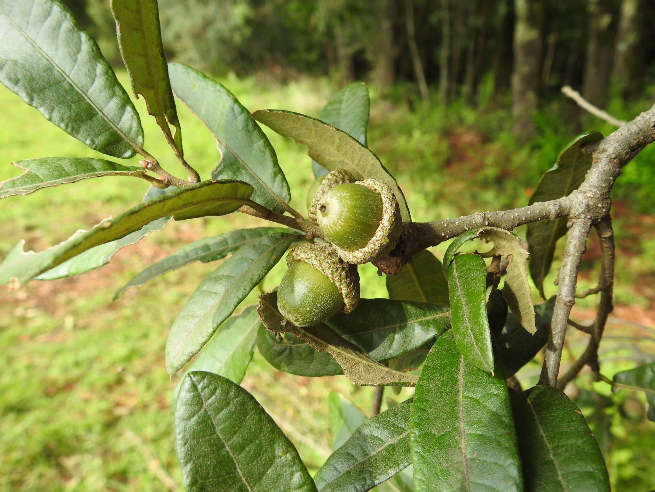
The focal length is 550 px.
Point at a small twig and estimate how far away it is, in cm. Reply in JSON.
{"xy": [602, 306], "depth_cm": 11.6}
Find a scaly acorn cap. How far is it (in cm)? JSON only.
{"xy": [383, 229], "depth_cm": 9.7}
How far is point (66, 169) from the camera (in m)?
0.092
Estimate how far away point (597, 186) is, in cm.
10.3
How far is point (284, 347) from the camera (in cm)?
11.1
